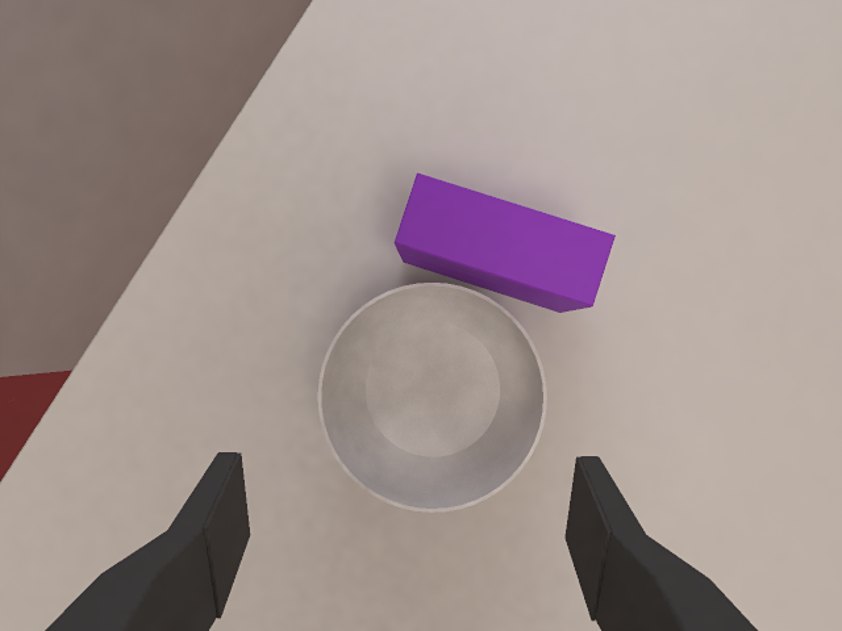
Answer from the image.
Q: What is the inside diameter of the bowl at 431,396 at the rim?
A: 4.9 inches
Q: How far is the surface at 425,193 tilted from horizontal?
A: 0 degrees
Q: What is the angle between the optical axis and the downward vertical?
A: 3 degrees
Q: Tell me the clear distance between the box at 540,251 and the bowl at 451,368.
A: 0.3 inches
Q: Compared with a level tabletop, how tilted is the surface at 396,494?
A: 83 degrees
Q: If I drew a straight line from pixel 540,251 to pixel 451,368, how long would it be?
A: 4.4 inches
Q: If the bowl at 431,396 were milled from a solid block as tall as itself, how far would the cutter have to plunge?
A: 1.9 inches
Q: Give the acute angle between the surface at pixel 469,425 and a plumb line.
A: 90 degrees
